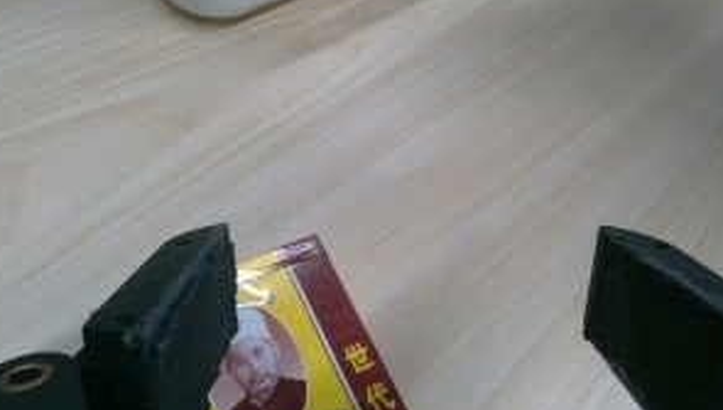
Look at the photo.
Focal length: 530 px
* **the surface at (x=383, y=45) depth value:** 229 mm
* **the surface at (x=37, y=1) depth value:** 203 mm
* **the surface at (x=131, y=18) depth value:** 207 mm
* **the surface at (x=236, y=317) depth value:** 112 mm
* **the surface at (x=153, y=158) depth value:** 177 mm
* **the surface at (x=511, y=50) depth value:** 246 mm
